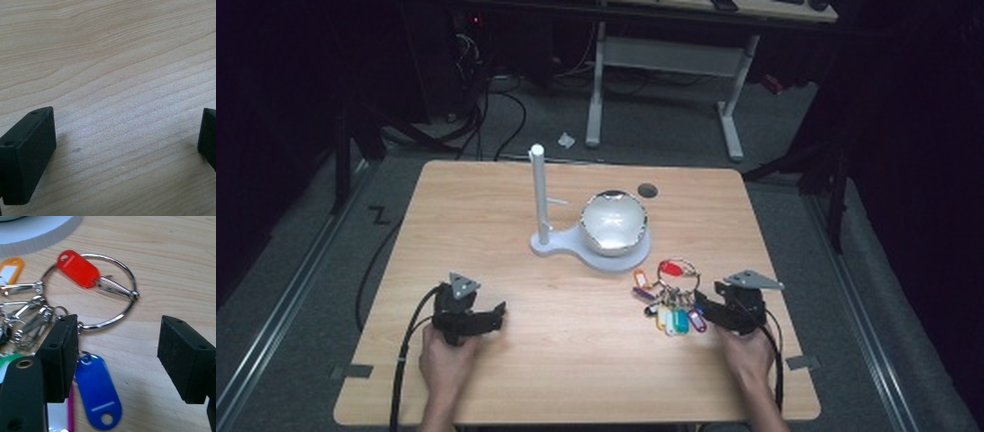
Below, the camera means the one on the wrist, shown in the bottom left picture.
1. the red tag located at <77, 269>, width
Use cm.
2.2 cm.
